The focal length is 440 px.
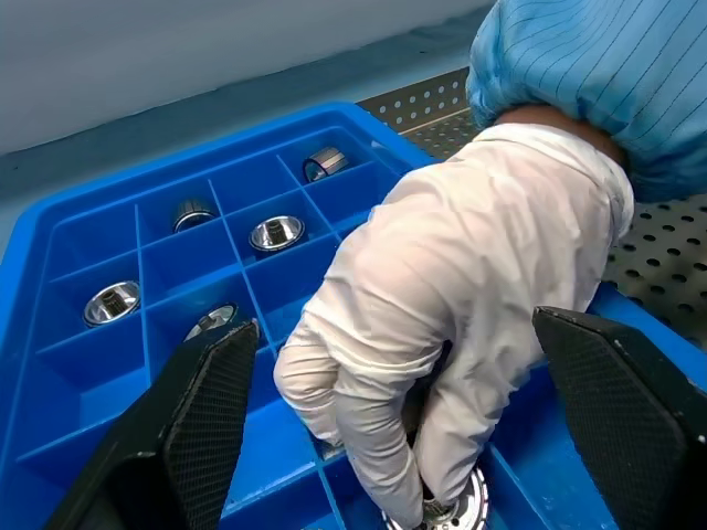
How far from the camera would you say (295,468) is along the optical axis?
180 mm

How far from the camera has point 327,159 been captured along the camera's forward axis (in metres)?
0.301

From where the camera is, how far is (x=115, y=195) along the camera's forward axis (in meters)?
0.297

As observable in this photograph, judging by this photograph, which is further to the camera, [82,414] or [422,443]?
[82,414]

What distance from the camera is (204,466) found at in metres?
0.073

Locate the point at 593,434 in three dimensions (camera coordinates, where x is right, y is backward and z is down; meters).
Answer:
(0.046, -0.082, 0.031)

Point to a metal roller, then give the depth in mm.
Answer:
(454, 509), 145 mm

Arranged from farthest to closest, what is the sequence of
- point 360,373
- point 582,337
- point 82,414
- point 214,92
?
point 214,92 > point 82,414 > point 360,373 > point 582,337

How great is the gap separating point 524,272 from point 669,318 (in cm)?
14.2

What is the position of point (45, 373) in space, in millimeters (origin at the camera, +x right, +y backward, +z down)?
(-149, -208, 49)

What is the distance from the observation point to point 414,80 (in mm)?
500

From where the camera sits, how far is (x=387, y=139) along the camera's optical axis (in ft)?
0.879

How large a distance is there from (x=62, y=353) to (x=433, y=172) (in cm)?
20.0

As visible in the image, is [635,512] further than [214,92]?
No

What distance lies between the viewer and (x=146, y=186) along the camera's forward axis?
301mm

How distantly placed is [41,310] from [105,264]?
0.042 m

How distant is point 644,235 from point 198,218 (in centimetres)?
27.9

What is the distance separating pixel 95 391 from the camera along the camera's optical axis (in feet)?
0.752
